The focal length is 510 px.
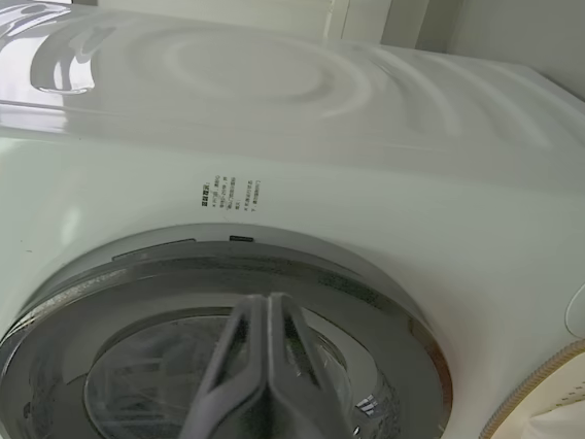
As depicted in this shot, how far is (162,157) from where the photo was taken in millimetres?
386

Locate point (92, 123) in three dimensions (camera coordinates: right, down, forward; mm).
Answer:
(-157, -75, 383)

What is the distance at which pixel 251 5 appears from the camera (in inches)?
45.95

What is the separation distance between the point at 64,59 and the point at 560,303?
1.719 ft

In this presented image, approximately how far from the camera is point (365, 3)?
3.932 ft

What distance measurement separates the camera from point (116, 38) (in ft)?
1.738

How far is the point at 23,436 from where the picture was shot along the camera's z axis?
1.607ft

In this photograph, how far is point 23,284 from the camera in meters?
0.440

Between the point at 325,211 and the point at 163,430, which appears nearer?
the point at 325,211

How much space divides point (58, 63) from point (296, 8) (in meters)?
0.827

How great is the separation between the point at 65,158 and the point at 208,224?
125 mm

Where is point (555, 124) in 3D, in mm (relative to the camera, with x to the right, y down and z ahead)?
(258, -94, 520)

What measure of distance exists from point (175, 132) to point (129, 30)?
23.8cm

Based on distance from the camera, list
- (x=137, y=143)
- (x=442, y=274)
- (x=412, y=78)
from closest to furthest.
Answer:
(x=137, y=143) < (x=442, y=274) < (x=412, y=78)

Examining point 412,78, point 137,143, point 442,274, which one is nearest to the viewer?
point 137,143

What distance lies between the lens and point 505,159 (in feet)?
1.431

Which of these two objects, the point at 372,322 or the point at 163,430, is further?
the point at 163,430

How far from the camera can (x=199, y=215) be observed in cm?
41.7

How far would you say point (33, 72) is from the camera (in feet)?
1.447

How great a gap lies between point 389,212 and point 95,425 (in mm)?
394

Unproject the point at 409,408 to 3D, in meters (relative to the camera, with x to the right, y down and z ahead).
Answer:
(0.118, 0.194, 0.527)

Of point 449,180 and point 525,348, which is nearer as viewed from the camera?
point 449,180

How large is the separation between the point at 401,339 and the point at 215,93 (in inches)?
10.87
